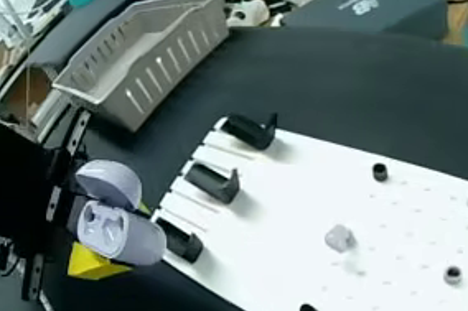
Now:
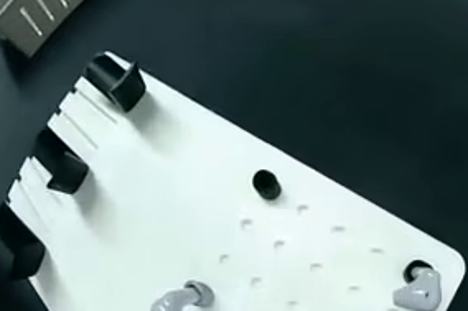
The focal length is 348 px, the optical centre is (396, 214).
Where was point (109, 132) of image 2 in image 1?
[245, 164]
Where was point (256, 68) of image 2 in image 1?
[348, 114]
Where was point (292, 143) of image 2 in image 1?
[386, 152]
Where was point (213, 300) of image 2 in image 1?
[355, 242]
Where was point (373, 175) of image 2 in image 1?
[440, 160]
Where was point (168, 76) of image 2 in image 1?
[285, 126]
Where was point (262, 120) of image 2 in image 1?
[363, 142]
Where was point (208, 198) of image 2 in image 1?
[340, 187]
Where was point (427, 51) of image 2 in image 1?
[454, 87]
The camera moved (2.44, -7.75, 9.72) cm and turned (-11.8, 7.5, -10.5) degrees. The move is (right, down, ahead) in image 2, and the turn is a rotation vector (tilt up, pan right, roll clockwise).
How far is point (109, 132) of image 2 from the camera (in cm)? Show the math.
Match in image 1: (245, 164)
Lens distortion: too large to triangulate
Depth ≈ 15.8 cm
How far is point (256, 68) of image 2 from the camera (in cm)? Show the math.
Match in image 1: (348, 114)
Lens distortion: too large to triangulate
Depth ≈ 18.7 cm
